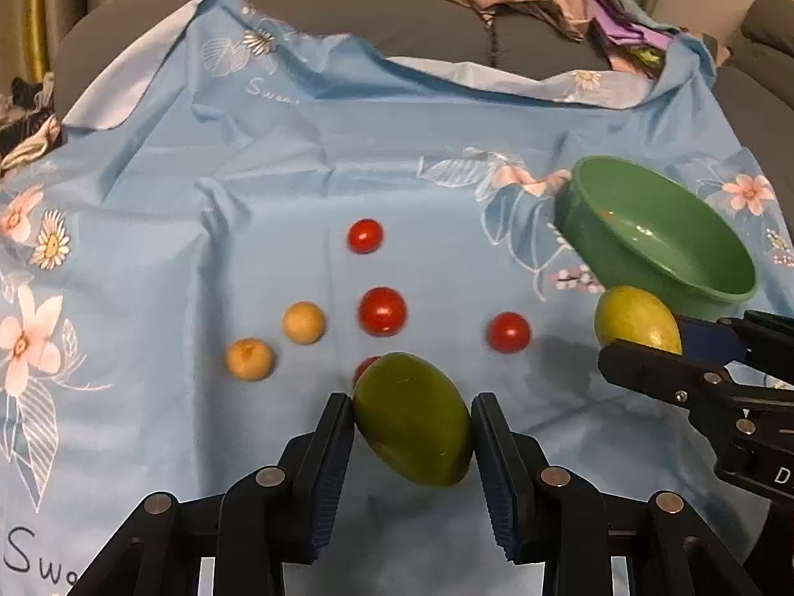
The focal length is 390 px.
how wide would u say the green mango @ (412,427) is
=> 1.7 in
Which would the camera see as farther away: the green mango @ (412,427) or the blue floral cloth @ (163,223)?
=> the blue floral cloth
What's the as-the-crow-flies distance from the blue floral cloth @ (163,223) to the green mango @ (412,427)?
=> 9.9 in
